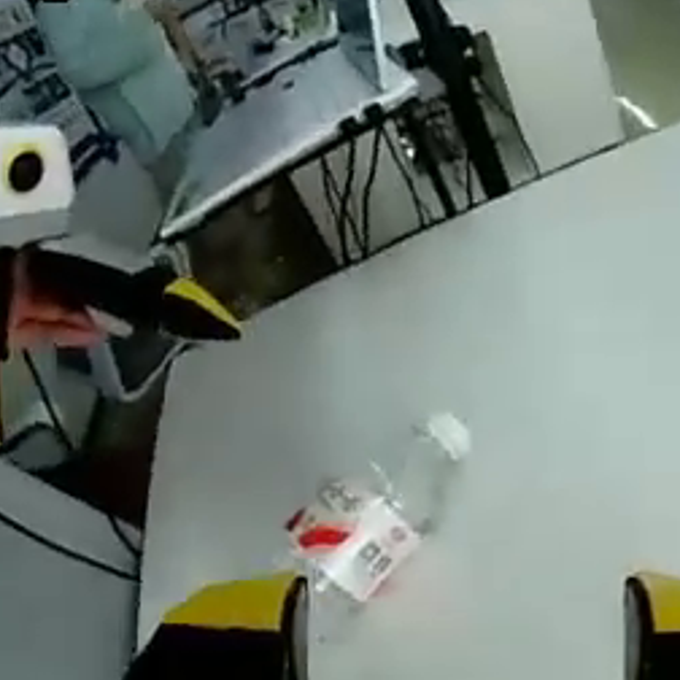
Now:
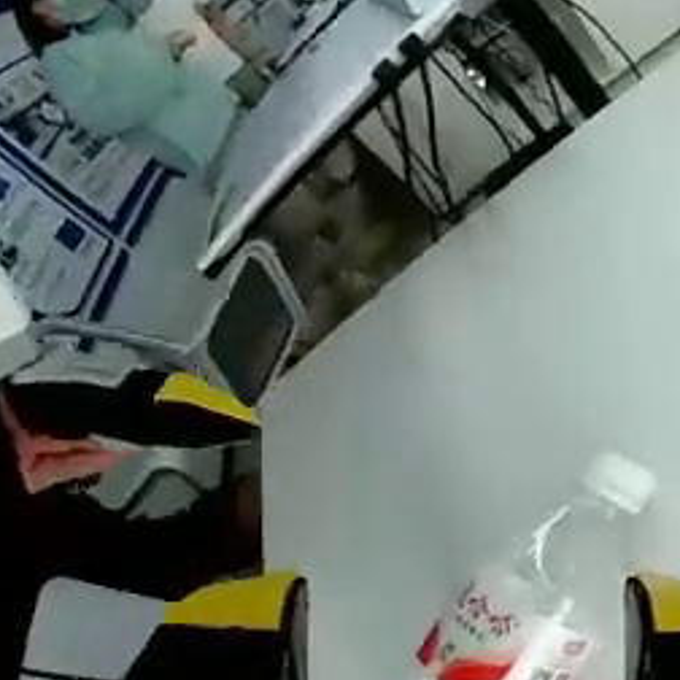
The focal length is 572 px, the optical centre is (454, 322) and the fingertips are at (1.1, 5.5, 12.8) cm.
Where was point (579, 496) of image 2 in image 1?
[417, 436]
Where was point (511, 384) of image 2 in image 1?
[383, 376]
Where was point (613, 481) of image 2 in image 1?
[443, 430]
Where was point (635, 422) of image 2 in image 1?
[476, 417]
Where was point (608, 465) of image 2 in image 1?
[442, 419]
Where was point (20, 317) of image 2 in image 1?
[68, 197]
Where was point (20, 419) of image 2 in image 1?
[30, 281]
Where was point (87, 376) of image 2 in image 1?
[107, 261]
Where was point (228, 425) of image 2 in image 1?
[220, 328]
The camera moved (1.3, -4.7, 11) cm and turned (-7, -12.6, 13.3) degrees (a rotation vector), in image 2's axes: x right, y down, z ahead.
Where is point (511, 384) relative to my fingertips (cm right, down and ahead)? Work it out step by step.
In image 1: (383, 376)
Lens distortion: small
With the camera's turn undone = (383, 376) rotated by (7, 12.6, -13.3) degrees = (515, 306)
Disparity in y = 306 − 384 = -78 px
Pixels from centre = 306 − 322 = -16 px
Depth = (focal length × move down − pixels from centre × move ahead) ÷ disparity = (572 × (-4.7) − (-16) × 11) ÷ (-78) = (-2688.4 − (-176)) ÷ (-78) = -2512.4 ÷ (-78) = 32.2 cm
Right of the camera = (x − centre x) × depth ÷ focal length = (511 − 454) × 32.2 ÷ 572 = 3.2 cm
Down from the camera = (y − centre y) × depth ÷ focal length = (384 − 322) × 32.2 ÷ 572 = 3.5 cm
Offset = (right, down, depth) − fingertips = (3.2, 3.5, 32.2) − (1.1, 5.5, 12.8) = (2.1, -2.0, 19.4) cm
Would closing now pinch that exact spot? no
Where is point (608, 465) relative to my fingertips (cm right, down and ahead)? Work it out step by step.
In image 1: (442, 419)
Lens distortion: small
With the camera's turn undone = (442, 419) rotated by (7, 12.6, -13.3) degrees = (583, 335)
Disparity in y = 335 − 465 = -130 px
Pixels from centre = 335 − 322 = 13 px
Depth = (focal length × move down − pixels from centre × move ahead) ÷ disparity = (572 × (-4.7) − 13 × 11) ÷ (-130) = (-2688.4 − 143) ÷ (-130) = -2831.4 ÷ (-130) = 21.8 cm
Right of the camera ≈ 6.2 cm
Down from the camera ≈ 5.7 cm
Offset = (right, down, depth) − fingertips = (6.2, 5.7, 21.8) − (1.1, 5.5, 12.8) = (5.1, 0.2, 9.0) cm
Would closing now pinch that exact spot? no
